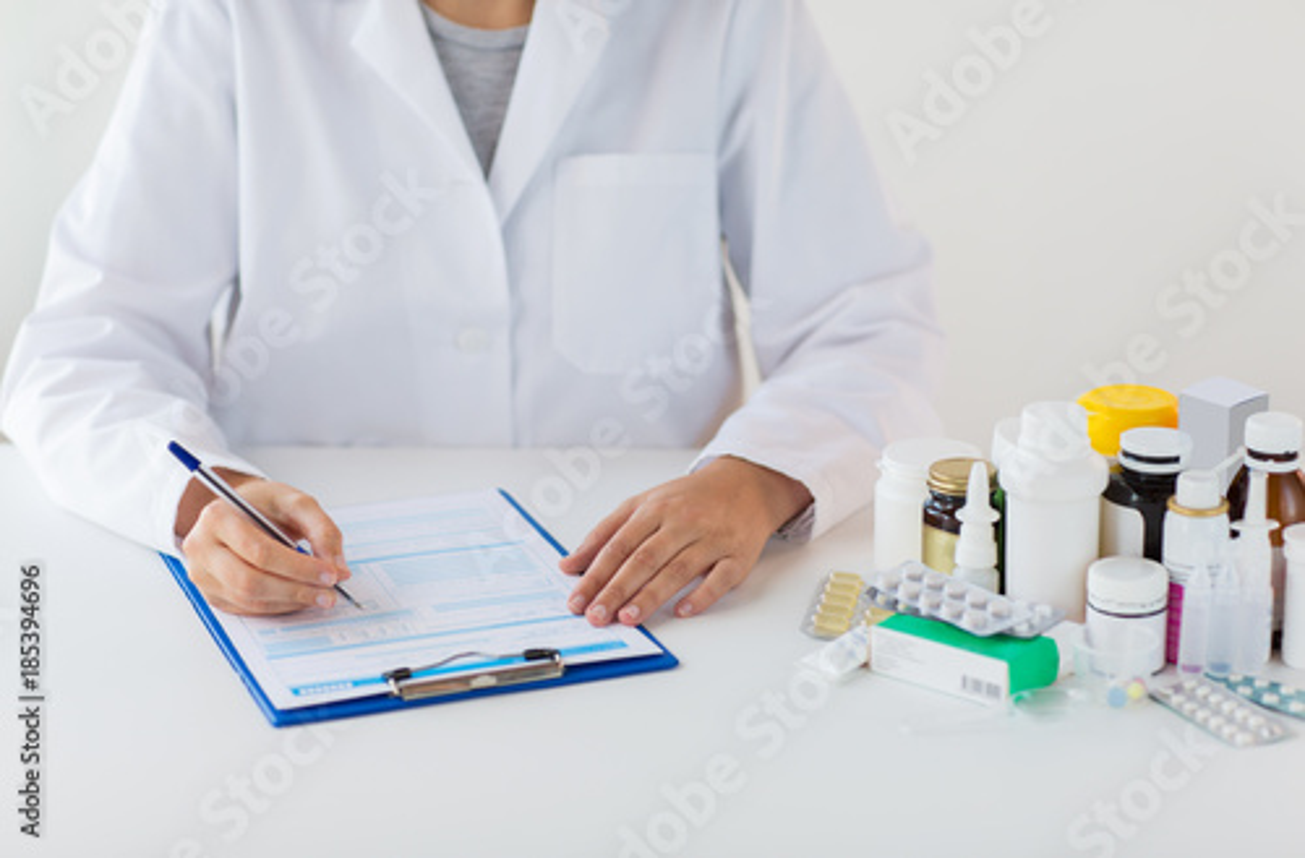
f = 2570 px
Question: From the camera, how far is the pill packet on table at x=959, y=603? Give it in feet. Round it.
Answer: 4 feet

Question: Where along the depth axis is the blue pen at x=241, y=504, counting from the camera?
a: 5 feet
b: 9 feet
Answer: a

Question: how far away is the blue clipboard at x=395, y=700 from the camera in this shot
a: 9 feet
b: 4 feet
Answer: b

